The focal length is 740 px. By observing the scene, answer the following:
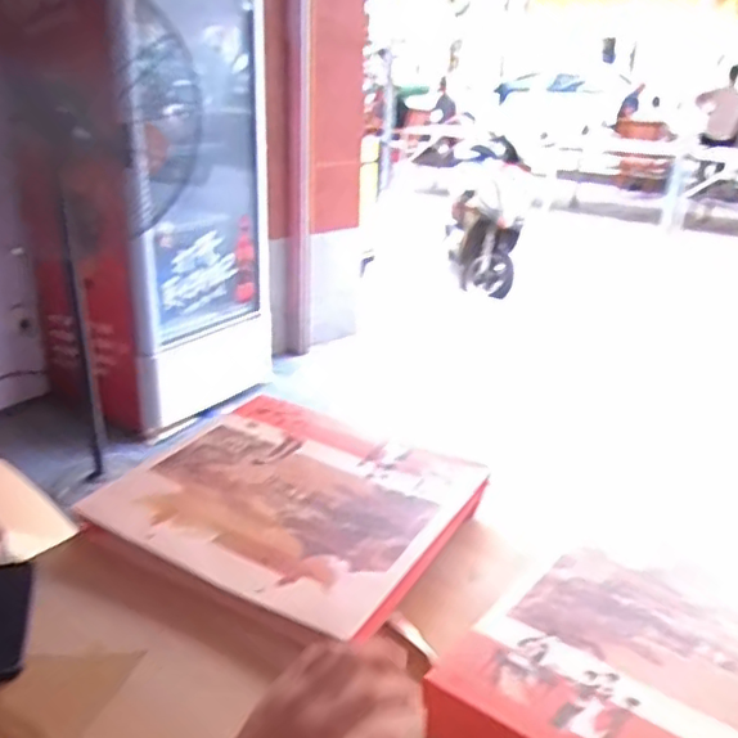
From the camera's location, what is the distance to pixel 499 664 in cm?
61.9

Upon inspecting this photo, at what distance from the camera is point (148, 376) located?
2.81 meters

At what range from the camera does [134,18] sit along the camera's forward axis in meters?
2.56

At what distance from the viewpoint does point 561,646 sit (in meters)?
0.64

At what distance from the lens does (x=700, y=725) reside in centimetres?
56.7

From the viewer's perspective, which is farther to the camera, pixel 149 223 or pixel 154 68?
pixel 149 223

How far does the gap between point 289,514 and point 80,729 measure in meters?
0.32

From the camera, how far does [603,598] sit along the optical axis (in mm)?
699

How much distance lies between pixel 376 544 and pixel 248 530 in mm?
151

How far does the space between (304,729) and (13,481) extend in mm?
1628

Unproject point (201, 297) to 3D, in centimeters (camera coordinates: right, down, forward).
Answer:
(-65.0, -27.7, 286.3)

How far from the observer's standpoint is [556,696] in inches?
23.27

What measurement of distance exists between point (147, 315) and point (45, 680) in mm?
2135

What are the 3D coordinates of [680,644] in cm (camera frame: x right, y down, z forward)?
(27.2, 24.1, 64.5)

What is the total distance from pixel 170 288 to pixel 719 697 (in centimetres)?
239.7

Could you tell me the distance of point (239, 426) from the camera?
3.444ft

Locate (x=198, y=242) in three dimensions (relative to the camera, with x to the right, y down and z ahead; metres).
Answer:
(-0.625, -0.464, 2.709)

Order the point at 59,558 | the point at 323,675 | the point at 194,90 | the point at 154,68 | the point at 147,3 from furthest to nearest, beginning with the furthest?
the point at 147,3 → the point at 194,90 → the point at 154,68 → the point at 59,558 → the point at 323,675

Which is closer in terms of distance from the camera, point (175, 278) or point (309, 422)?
point (309, 422)

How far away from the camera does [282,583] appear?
0.77 meters

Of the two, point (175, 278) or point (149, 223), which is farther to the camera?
point (175, 278)

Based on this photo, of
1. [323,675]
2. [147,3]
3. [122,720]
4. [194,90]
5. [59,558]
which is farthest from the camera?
[147,3]

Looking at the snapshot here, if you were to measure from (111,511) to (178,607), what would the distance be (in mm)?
175
